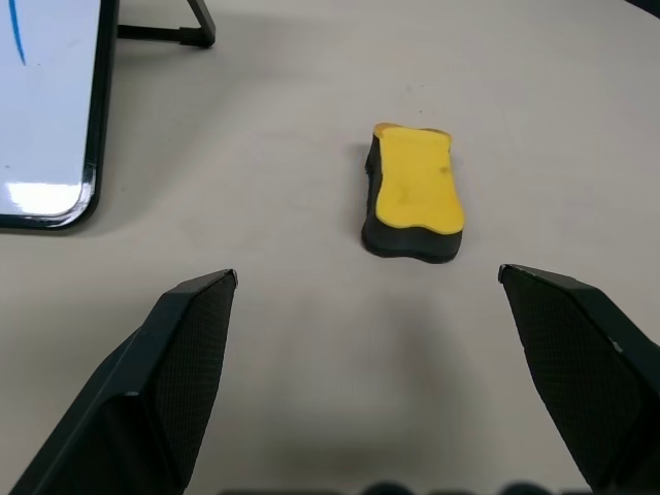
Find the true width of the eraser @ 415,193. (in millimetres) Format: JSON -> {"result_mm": 38}
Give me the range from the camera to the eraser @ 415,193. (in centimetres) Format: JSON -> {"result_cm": 16.8}
